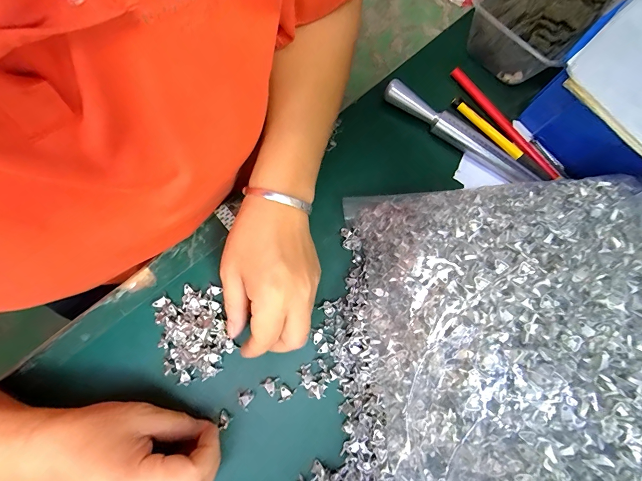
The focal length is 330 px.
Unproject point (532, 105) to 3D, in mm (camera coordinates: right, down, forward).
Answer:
(216, -138, 338)

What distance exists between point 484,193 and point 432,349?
13.5cm

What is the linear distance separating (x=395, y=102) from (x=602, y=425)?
0.303 m

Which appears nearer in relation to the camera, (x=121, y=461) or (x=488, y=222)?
(x=121, y=461)

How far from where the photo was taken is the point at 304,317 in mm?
243

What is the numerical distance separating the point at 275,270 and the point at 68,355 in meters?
0.206

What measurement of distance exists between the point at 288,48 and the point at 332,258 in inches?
7.06

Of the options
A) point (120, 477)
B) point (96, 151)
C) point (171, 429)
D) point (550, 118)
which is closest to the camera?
point (96, 151)

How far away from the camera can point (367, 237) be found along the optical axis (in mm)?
300

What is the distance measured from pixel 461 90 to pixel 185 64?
301 millimetres

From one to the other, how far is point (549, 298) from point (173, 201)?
0.259m

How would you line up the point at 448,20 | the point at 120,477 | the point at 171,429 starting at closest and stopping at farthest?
1. the point at 120,477
2. the point at 171,429
3. the point at 448,20

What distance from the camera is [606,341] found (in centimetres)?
19.7

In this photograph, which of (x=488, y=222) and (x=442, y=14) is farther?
(x=442, y=14)

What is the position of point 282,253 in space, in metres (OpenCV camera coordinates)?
(-0.027, 0.009, 0.230)

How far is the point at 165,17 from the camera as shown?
0.146 m

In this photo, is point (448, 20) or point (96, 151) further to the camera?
point (448, 20)

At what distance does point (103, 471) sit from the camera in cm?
19.6

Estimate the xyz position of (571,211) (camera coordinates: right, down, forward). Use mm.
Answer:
(190, -22, 249)

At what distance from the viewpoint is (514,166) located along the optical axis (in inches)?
12.82

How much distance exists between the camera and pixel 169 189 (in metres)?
0.217

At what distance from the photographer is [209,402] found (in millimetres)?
277

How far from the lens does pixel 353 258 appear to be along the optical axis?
310 mm
